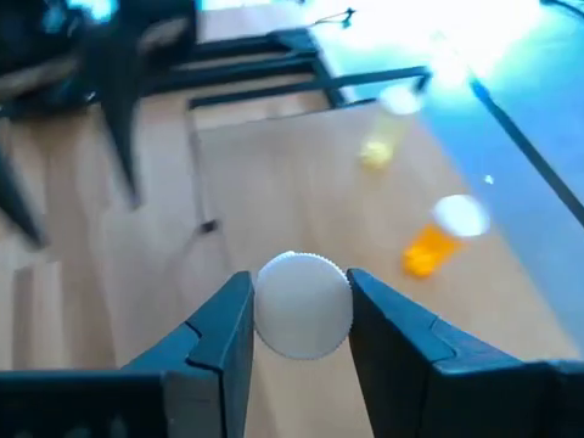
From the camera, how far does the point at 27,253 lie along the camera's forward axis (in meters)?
0.38

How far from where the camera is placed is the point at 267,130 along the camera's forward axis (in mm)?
317

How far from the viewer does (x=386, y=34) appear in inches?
82.99

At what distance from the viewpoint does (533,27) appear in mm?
2336

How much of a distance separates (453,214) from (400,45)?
2110mm

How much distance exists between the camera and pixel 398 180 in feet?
1.01

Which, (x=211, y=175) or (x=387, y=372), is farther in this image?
(x=211, y=175)

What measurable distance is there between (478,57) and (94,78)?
232.3cm

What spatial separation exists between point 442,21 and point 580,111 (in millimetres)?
847

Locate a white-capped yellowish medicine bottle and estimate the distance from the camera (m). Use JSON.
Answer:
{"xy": [302, 303], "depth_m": 0.098}

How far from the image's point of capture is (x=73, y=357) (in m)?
0.34

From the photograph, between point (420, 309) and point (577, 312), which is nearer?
point (420, 309)

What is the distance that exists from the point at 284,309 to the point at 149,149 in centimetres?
42.7

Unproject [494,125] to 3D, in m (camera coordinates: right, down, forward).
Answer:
(0.915, -0.423, 1.849)

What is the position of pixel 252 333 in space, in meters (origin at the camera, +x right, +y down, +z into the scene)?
(-0.009, 0.027, 0.092)

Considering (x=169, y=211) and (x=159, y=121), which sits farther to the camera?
(x=159, y=121)

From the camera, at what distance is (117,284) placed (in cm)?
38.1

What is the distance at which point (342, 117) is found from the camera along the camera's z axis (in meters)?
0.34
